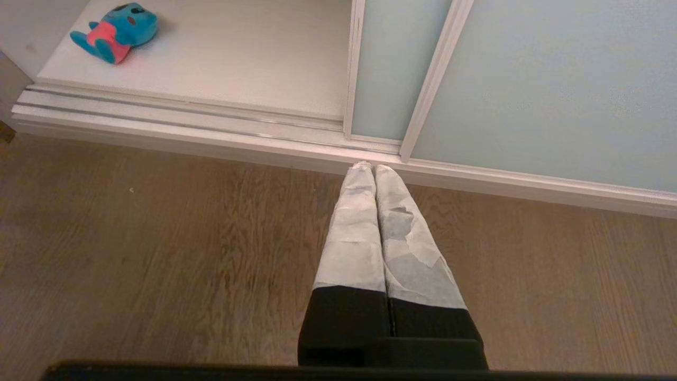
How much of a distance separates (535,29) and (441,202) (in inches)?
17.69

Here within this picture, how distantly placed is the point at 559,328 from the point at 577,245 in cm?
20.9

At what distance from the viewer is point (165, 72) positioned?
833mm

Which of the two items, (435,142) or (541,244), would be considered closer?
(435,142)

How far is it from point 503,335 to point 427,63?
1.861ft

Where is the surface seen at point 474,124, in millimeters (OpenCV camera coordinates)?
(249, -127, 627)

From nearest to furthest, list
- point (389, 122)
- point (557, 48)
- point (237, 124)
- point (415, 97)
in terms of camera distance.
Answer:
point (557, 48), point (415, 97), point (389, 122), point (237, 124)

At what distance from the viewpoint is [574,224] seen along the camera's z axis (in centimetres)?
82.6

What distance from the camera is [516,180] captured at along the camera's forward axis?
763 millimetres

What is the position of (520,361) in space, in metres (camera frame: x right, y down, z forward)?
(0.361, 0.339, 0.676)

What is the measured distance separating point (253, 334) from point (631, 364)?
785 millimetres

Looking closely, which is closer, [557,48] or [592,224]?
[557,48]

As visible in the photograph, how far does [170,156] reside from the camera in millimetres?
834

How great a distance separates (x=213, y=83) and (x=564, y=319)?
96.7cm

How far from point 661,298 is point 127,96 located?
1333mm

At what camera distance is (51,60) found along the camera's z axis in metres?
0.833

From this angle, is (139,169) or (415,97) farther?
(139,169)

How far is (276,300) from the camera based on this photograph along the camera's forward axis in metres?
0.705

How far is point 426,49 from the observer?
53.8cm

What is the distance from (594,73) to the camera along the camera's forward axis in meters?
0.493

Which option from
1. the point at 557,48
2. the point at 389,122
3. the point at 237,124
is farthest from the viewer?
the point at 237,124

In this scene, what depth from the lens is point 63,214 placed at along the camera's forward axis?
757 millimetres

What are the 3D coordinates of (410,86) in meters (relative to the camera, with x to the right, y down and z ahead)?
(0.127, -0.194, 0.615)
